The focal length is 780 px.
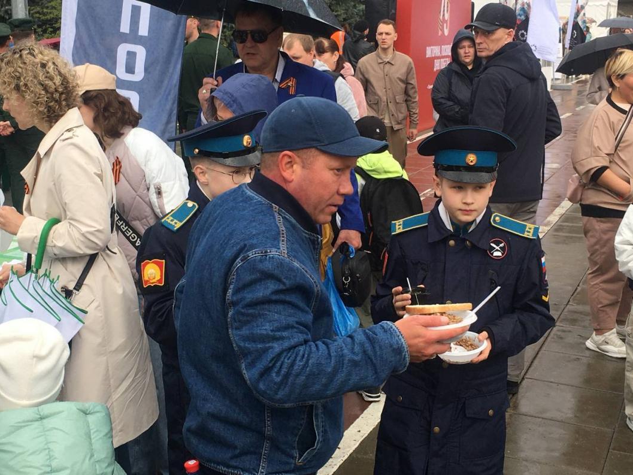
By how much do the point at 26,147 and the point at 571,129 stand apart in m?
13.3

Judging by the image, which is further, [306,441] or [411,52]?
[411,52]

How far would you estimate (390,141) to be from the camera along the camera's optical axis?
37.2 ft

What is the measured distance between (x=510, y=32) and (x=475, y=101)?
66cm

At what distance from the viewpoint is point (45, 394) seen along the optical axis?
113 inches

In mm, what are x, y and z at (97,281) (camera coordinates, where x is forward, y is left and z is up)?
(3734, 1051, -212)

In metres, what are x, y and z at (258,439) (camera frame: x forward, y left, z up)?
(2.32, 0.17, -0.60)

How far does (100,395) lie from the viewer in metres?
3.72

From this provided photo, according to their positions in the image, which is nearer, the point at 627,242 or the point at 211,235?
the point at 211,235

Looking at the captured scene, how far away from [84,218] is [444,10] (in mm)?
16097

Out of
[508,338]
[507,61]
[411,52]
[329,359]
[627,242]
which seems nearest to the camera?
[329,359]

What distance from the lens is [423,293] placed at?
3.27m

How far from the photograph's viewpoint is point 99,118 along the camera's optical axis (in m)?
4.30

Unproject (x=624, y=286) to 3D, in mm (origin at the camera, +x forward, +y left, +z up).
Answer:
(6306, -2491, -397)

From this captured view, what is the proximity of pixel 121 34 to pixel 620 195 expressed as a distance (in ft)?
12.9

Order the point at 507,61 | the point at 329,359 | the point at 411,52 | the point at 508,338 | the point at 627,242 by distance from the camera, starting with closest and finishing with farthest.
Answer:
the point at 329,359 → the point at 508,338 → the point at 627,242 → the point at 507,61 → the point at 411,52

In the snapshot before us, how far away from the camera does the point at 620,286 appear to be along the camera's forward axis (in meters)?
6.07

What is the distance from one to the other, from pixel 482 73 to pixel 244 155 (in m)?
2.95

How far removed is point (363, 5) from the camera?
72.8 ft

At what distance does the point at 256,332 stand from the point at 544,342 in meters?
4.82

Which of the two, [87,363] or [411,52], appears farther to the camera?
[411,52]

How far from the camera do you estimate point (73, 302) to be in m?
3.68

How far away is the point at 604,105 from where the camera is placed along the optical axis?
19.4 ft
